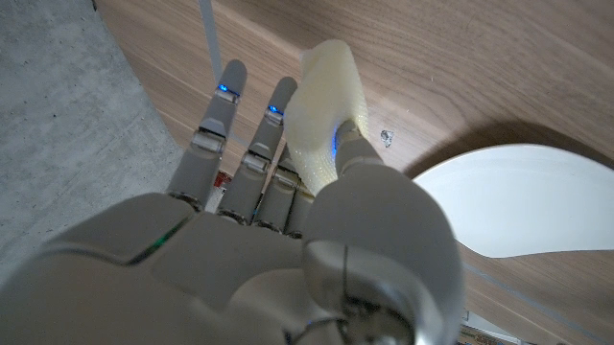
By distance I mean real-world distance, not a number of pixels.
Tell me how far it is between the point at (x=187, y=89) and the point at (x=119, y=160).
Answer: 25.9cm
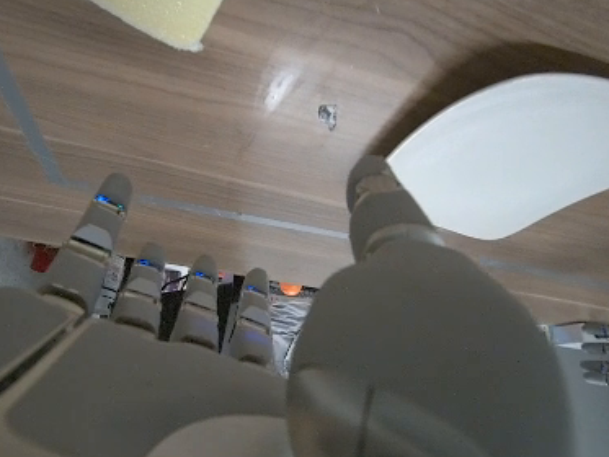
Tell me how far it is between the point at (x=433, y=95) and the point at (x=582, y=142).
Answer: 12.3cm
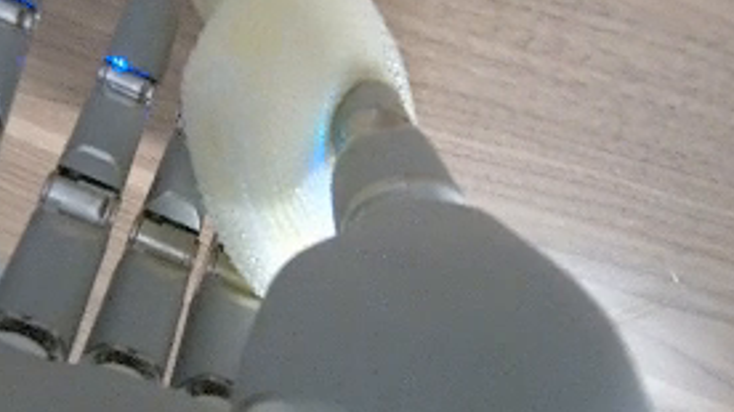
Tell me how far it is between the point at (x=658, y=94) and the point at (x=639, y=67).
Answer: 0.8cm
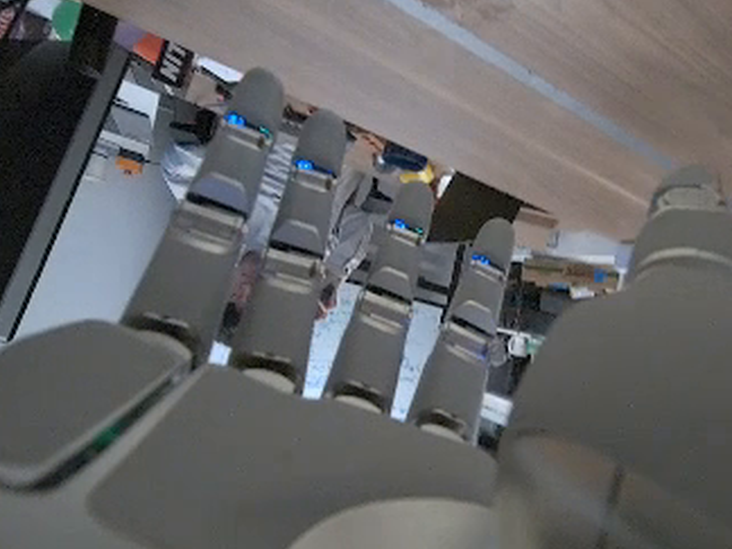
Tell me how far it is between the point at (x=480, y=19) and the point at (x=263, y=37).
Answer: 20.1cm
